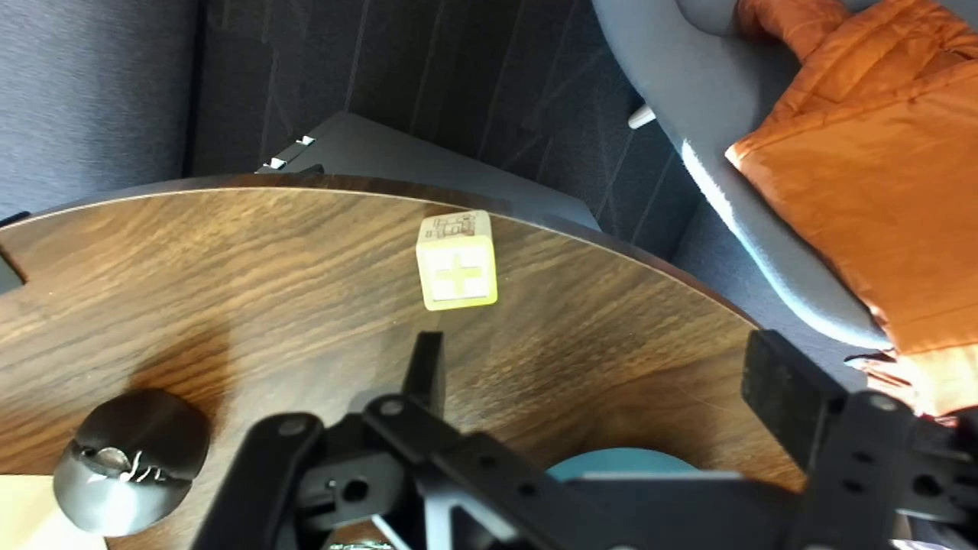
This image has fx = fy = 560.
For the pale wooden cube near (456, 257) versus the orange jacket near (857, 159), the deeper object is the orange jacket.
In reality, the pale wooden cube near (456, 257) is 3.0 cm wide.
